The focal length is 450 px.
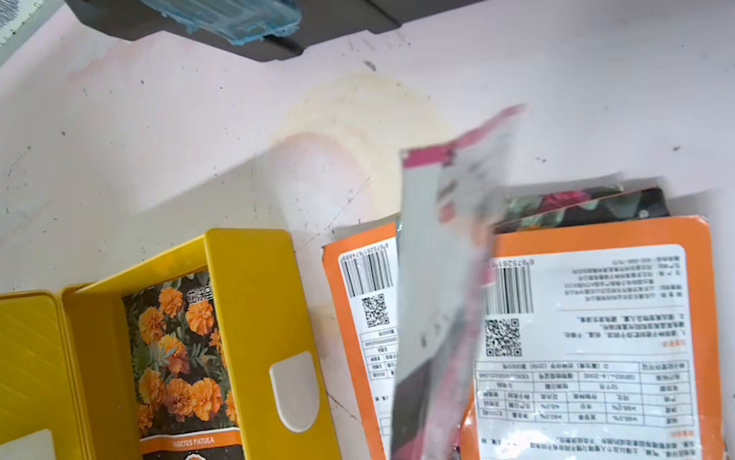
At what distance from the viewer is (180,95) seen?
1.147 feet

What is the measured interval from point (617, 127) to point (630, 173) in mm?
20

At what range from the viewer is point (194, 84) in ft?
1.122

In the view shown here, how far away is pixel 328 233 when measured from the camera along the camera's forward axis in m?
0.282

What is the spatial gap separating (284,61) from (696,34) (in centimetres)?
22.6

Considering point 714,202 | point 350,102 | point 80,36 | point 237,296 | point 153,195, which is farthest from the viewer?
point 80,36

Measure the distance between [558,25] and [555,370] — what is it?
0.498 ft

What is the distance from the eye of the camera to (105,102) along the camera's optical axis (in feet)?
1.310

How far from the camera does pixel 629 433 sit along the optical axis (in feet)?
0.617

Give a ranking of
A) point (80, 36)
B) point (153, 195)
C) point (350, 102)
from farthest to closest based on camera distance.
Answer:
1. point (80, 36)
2. point (153, 195)
3. point (350, 102)

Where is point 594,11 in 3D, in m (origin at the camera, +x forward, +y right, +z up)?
(0.203, 0.105, 0.094)

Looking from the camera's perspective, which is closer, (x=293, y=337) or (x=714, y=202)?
(x=714, y=202)

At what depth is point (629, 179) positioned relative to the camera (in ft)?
0.646

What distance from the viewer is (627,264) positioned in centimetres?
18.8

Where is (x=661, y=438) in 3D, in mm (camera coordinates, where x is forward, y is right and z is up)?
(183, 125, -82)

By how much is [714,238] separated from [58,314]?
35.6cm

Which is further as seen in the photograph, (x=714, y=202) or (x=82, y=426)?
(x=82, y=426)

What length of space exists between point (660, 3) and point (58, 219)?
49.4cm

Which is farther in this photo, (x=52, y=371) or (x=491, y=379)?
(x=52, y=371)

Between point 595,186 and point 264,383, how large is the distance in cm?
19.2

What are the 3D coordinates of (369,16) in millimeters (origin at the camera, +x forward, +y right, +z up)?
(227, 2, 101)

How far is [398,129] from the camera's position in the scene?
0.255 metres

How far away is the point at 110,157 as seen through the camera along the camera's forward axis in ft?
1.298
